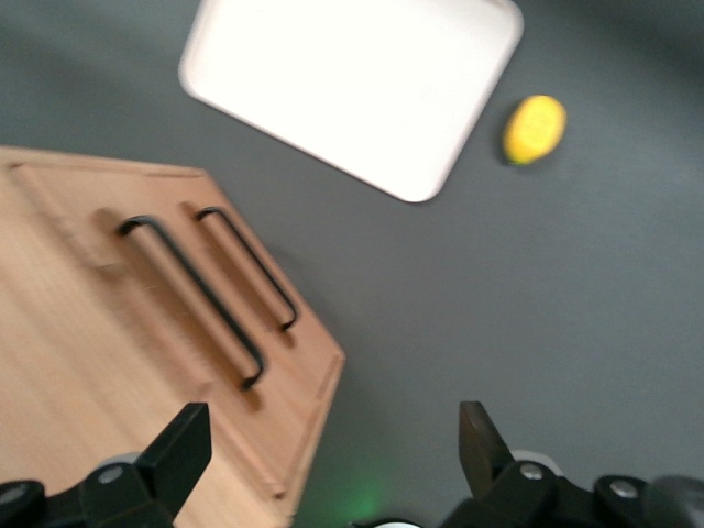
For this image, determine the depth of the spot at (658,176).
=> Roughly 21.0 inches.
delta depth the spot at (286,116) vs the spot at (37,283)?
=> Roughly 11.2 inches.
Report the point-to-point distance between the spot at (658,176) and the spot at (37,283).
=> Roughly 26.0 inches.
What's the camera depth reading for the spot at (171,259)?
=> Roughly 14.8 inches.
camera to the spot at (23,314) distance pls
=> Roughly 11.3 inches.
